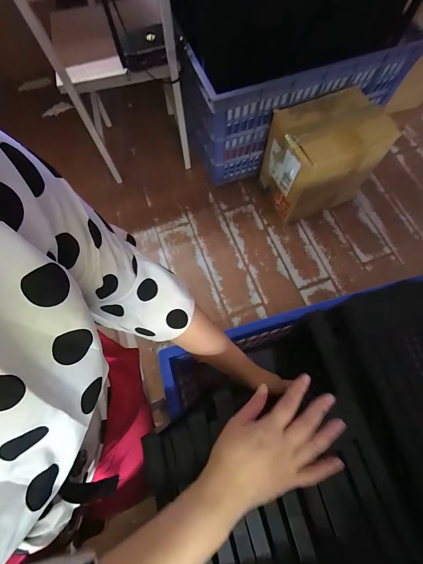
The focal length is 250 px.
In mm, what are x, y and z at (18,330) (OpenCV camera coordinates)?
(-126, 32, 166)

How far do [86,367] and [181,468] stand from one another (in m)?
0.181

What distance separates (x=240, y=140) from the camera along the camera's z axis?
0.990 meters

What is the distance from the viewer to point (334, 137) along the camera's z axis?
0.812 meters

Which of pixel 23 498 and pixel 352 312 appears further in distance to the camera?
pixel 352 312

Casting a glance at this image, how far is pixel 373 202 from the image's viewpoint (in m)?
1.117

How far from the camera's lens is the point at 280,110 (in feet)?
2.921

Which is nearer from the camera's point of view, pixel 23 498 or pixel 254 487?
pixel 23 498

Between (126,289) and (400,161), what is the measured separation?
1.588 metres

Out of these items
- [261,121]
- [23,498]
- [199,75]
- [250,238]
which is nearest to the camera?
[23,498]

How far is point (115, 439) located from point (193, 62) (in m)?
1.064

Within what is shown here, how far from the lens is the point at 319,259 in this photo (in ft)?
3.485

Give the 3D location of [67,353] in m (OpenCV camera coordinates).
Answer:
(-0.113, 0.056, 0.200)

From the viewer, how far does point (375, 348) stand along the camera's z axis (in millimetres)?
352

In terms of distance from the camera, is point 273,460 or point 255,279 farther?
point 255,279

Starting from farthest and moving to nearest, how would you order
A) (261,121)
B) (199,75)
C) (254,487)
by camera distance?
(261,121), (199,75), (254,487)

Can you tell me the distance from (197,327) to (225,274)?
680 millimetres

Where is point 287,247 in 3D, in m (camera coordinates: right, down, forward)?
(0.324, -0.145, 1.081)

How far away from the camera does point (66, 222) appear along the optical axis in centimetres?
19.8

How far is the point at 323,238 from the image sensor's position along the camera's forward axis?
1.096m

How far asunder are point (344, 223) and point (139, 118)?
3.908 ft

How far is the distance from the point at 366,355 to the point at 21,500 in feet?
1.325

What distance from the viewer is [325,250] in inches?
42.60
